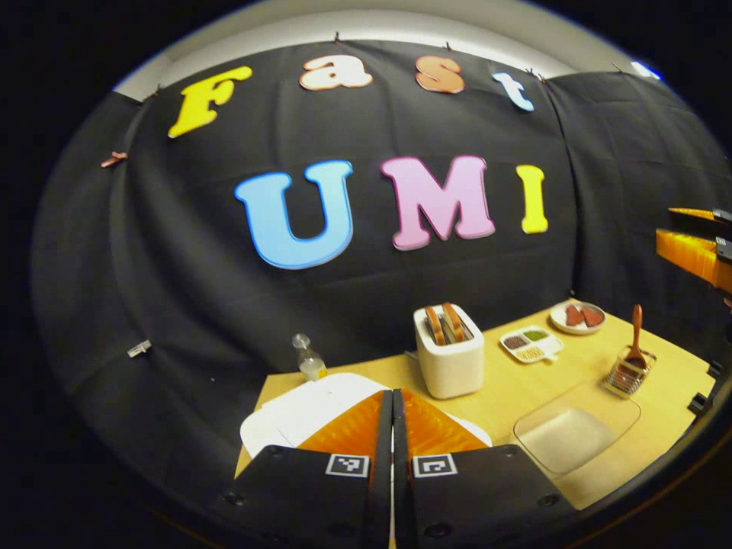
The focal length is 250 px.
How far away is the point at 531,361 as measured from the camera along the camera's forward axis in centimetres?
47.2

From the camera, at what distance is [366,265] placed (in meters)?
0.690

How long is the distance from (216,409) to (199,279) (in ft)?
1.909

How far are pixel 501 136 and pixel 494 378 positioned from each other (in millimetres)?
883

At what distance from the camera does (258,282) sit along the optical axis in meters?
0.642

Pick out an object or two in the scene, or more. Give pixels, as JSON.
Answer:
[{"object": "white rice cooker", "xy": [296, 408]}, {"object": "chopstick holder", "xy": [629, 375]}]

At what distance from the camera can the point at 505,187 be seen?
68.7 cm

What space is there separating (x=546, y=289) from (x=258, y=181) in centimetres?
112.5

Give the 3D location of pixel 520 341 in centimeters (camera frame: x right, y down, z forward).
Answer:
(43.9, 21.9, 57.5)

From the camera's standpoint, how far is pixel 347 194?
2.097 feet

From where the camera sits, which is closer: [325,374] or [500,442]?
[500,442]

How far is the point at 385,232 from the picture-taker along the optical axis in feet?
2.227

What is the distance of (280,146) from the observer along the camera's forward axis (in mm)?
575

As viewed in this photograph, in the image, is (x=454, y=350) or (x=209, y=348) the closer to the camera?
(x=454, y=350)

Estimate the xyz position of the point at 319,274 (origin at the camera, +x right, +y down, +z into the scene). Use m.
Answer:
(-0.131, 0.001, 0.670)

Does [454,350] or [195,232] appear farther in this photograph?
[195,232]

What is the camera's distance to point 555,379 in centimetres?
38.8

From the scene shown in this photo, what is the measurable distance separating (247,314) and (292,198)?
0.395m
